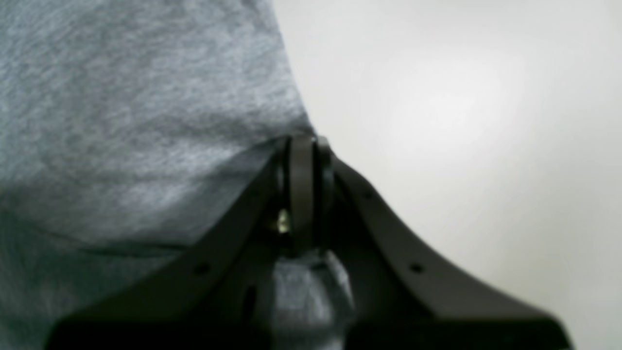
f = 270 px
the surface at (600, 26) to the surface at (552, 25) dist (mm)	28
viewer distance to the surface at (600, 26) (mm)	125
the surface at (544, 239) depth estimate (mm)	139
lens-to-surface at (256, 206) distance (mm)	79
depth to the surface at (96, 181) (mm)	105
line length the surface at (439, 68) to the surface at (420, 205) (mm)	64
